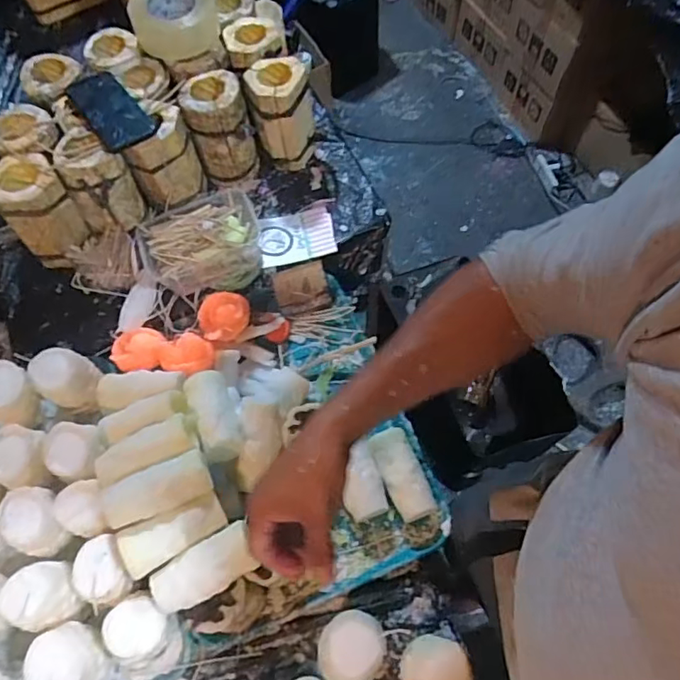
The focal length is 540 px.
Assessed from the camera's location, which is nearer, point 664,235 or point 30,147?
point 664,235

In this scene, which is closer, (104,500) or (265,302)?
(104,500)

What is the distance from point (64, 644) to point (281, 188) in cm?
68.3

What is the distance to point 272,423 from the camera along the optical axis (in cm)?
66.5

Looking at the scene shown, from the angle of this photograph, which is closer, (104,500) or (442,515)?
(104,500)

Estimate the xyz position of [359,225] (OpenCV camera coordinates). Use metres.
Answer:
(0.031, -0.178, 0.840)

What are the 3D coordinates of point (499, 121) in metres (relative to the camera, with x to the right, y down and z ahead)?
(0.571, -0.783, 1.932)

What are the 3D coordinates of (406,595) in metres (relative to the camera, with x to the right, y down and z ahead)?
(0.081, 0.312, 0.668)

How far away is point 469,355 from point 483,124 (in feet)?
5.536

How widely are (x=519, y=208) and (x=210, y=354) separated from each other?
1.369 m

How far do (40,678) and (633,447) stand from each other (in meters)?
0.606

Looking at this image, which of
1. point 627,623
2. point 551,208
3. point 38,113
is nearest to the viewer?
point 627,623

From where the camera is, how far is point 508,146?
6.153 feet

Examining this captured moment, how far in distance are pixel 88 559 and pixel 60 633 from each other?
76mm

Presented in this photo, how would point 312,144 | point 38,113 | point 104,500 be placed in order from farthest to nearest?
point 312,144 > point 38,113 > point 104,500

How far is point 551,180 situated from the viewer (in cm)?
181.7

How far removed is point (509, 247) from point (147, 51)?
2.185 feet

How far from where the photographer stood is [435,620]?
65.8cm

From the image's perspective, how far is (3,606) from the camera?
1.889 feet

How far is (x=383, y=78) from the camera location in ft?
6.710

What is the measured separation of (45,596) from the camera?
1.955 ft

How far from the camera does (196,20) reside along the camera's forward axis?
830 millimetres

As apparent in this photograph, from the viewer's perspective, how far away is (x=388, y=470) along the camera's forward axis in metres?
0.693
